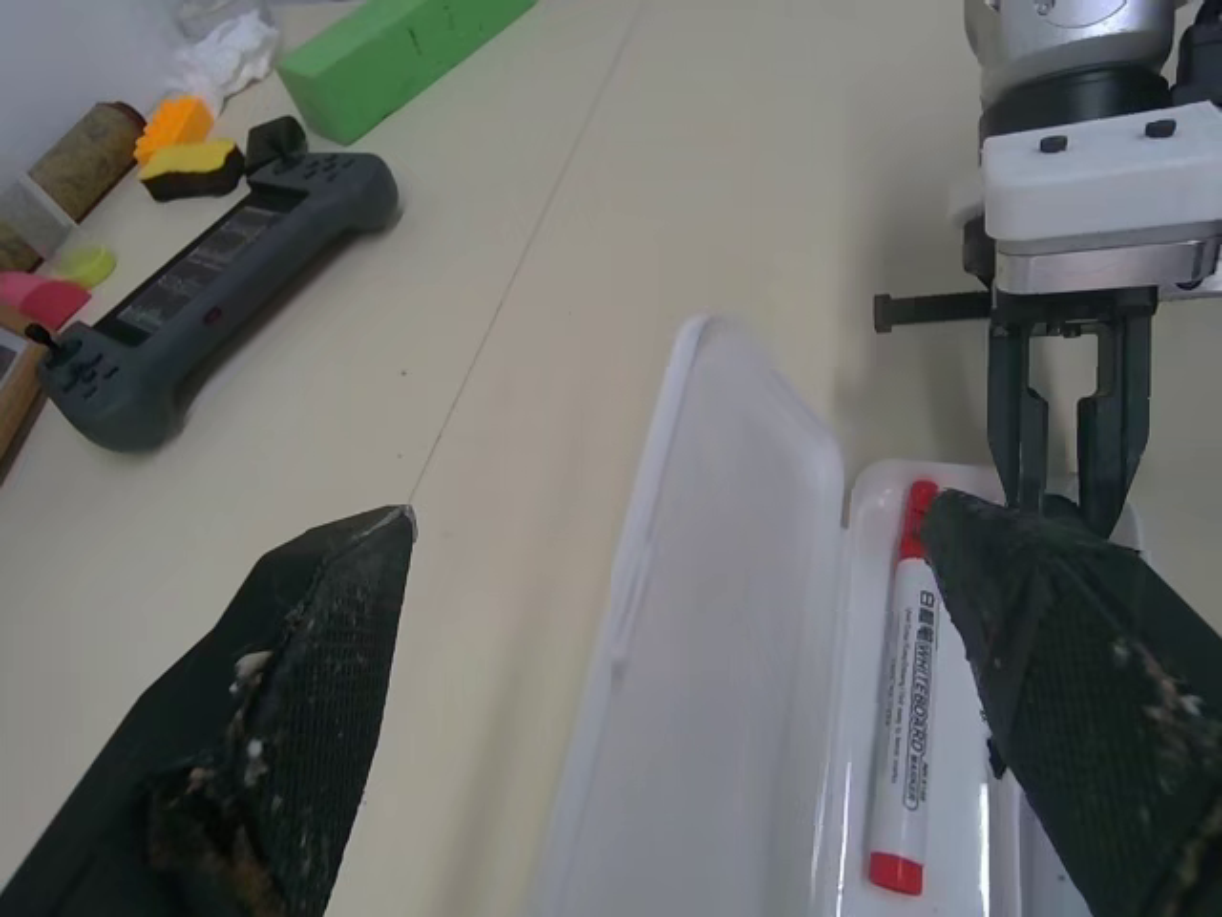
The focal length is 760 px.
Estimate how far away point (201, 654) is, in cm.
6.4
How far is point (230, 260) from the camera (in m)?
0.408
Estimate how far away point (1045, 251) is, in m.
0.165
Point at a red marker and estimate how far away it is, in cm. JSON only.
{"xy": [902, 778], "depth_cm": 21.4}
